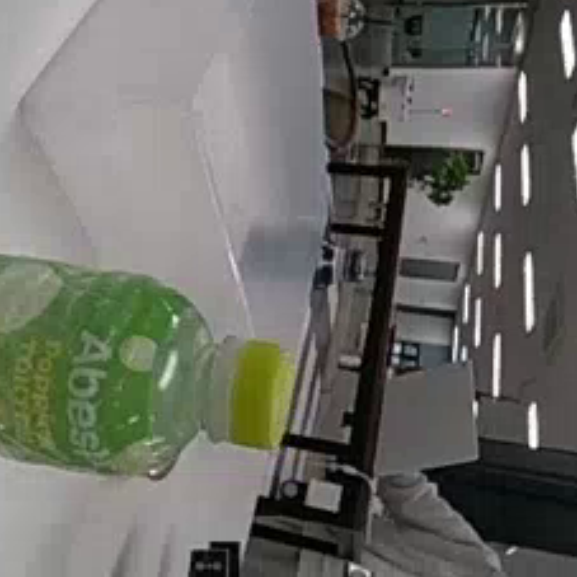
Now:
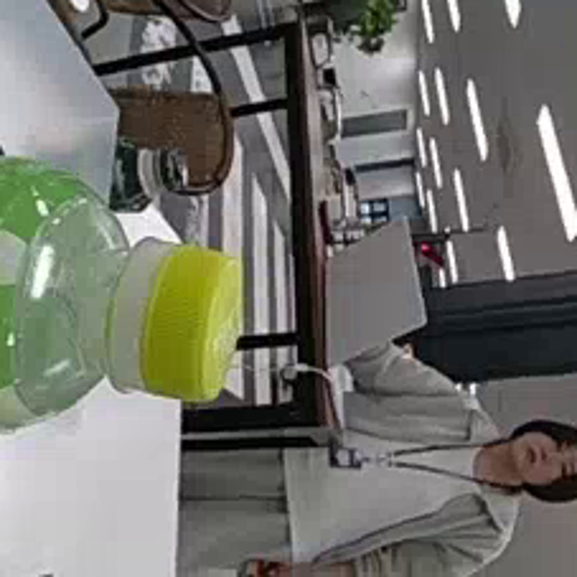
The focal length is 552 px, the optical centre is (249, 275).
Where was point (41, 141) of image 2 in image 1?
[273, 221]
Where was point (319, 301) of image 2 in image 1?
[375, 414]
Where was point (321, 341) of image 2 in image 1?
[371, 447]
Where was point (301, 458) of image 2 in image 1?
[317, 564]
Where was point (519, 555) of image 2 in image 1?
out of view
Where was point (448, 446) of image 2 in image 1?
out of view
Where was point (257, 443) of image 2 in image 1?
[279, 537]
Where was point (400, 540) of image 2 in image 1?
out of view
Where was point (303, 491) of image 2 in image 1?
out of view
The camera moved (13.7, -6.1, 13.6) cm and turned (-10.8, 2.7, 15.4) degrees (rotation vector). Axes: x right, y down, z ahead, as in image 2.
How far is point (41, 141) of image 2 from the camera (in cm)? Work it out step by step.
Match in image 1: (273, 221)
Lens distortion: small
Corrected for the turn = (273, 221) rotated by (10.8, -2.7, -15.4) degrees = (218, 113)
Shift in x = 218 - 41 = 177 px
Pixels from centre = 218 - 249 = -31 px
Depth = (focal length * move right - pixels from centre * move ahead) / shift = (552 * 13.7 - (-31) * 13.6) / 177 = (7562.4 - (-421.6)) / 177 = 7984 / 177 = 45.1 cm
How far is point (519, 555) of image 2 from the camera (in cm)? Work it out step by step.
Match in image 1: out of view, so can't triangulate
Depth: about 187.8 cm
